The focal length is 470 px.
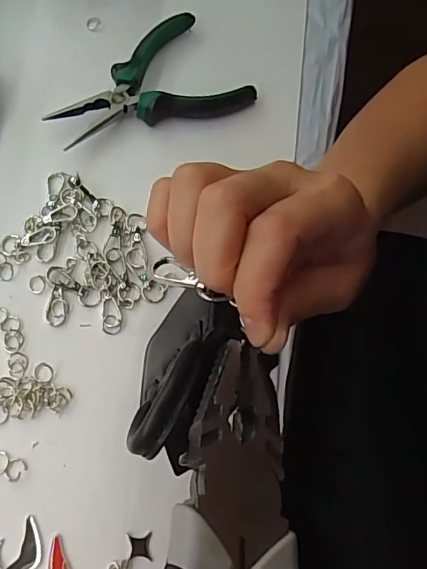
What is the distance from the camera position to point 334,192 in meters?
0.188

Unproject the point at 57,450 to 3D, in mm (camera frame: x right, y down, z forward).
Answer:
(-95, 97, 264)

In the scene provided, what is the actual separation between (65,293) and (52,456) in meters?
0.100

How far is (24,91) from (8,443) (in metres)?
0.263

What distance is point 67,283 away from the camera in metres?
0.296

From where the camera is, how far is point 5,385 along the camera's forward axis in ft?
0.876

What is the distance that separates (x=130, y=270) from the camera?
0.308 meters

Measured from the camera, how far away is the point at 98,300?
29.7 cm

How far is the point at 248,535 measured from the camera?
0.145 metres

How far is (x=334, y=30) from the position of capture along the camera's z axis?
42.4cm

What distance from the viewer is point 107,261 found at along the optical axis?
0.304 meters

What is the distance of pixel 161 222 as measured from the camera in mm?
196

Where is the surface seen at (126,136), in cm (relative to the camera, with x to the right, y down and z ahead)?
(-7.1, -11.3, 34.4)

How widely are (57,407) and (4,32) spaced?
1.018 ft

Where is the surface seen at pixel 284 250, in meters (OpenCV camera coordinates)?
(0.021, -0.012, 0.168)

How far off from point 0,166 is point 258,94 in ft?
0.684
